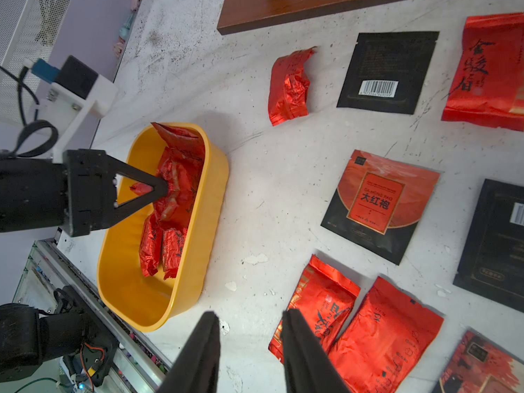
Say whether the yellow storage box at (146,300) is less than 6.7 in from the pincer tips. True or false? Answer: false
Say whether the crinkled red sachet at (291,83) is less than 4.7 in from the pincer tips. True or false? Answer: false
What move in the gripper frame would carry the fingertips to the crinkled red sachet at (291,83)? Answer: right: 1.9 in, up: 2.6 in, forward: 9.6 in
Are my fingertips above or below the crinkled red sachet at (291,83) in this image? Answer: below
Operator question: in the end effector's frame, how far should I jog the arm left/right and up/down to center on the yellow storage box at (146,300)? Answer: left: 5.8 in, down: 7.7 in
